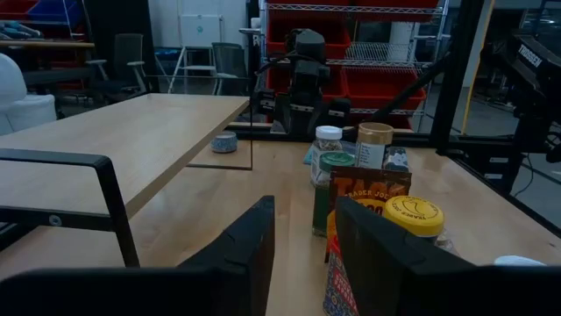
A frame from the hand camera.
Would the white lid at (330, 132) need a longer hook than the yellow lid at (412, 211) to pull it in to the camera?
yes

If you index the photo as a matrix with rows counted from the top, does the yellow lid at (412, 211) sit in an earlier row than the green lid at (337, 157)?
no

From the camera's perspective, if the gripper moves sideways to knock the yellow lid at (412, 211) aside, is the gripper side farthest from the yellow lid at (412, 211) its right or left?
left

If someone said the yellow lid at (412, 211) is nearer the camera than the green lid at (337, 157), would they be right or wrong?
right

If the gripper sweeps from the far right of the camera view to the far left, does it pass the yellow lid at (412, 211) before or after passing its current position?
before

